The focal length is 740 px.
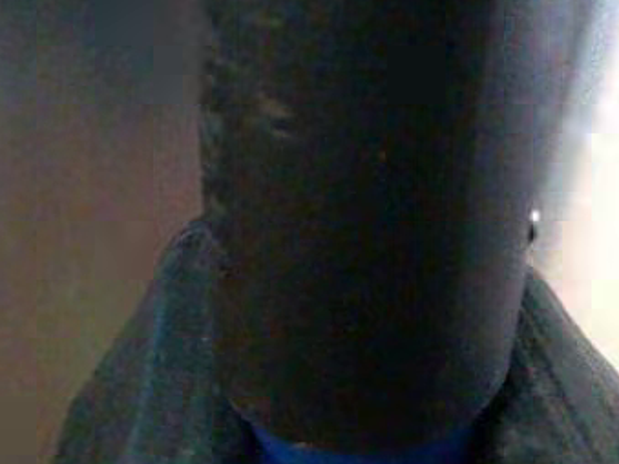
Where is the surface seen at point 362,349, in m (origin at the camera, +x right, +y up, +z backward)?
(0.004, -0.009, -0.056)

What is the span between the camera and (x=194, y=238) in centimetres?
7.3

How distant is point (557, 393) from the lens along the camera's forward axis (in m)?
0.07

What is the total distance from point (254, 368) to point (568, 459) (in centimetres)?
2.6

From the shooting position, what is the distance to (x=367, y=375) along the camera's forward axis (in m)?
0.06

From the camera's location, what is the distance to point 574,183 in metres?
0.74

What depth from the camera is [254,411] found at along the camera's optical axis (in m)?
0.06

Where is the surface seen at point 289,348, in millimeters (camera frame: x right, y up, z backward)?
(-2, -9, -58)

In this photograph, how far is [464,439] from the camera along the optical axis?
0.07m

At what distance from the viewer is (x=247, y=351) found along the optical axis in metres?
0.06

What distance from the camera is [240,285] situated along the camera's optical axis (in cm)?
5.8

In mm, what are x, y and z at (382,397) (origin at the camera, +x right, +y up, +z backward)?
(6, -13, -58)

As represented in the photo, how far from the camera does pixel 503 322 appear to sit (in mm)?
62
